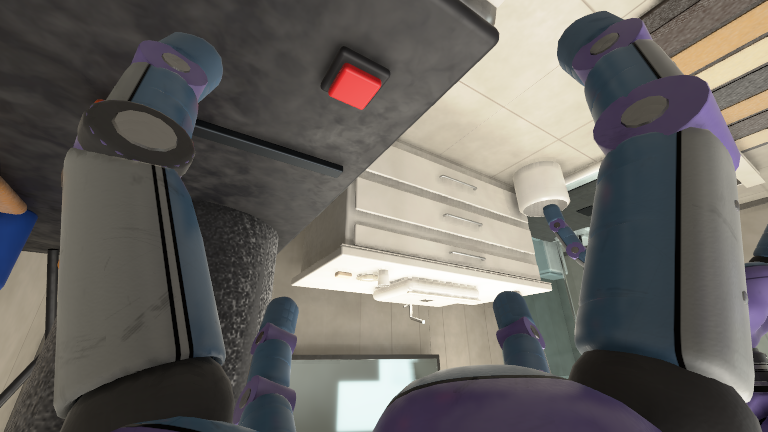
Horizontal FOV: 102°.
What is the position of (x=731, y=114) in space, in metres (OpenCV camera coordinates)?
(1.993, -0.582, 1.789)

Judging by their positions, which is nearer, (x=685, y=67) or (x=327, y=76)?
(x=327, y=76)

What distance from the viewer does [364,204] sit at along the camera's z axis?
166.2cm

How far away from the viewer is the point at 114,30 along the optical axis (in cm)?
35.7

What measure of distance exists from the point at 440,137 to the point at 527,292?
1331 mm

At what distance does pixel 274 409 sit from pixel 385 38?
378mm

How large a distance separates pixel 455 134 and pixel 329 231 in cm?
99.7

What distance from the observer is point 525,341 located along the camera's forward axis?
17.2 cm

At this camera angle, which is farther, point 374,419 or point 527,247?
point 527,247

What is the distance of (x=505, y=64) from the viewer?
151.0 centimetres

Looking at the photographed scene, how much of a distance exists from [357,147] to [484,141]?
1.688m

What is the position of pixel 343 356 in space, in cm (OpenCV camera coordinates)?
(-28.5, 98.8, 219.3)

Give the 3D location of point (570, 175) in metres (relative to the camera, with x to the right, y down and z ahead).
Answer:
(1.426, -0.310, 2.386)

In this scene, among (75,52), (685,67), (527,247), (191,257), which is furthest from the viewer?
(527,247)

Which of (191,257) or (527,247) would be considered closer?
(191,257)

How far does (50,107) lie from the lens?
1.525 feet

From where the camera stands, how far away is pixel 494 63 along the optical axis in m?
1.504

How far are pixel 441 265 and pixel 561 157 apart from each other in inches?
49.19

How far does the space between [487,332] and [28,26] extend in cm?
351.3

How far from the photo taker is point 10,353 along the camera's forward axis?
4.205ft

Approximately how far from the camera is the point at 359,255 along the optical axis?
1.504 meters

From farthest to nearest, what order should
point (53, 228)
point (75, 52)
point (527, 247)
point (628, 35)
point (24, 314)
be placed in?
point (527, 247), point (24, 314), point (53, 228), point (75, 52), point (628, 35)

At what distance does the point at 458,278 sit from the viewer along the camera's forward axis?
6.241 feet
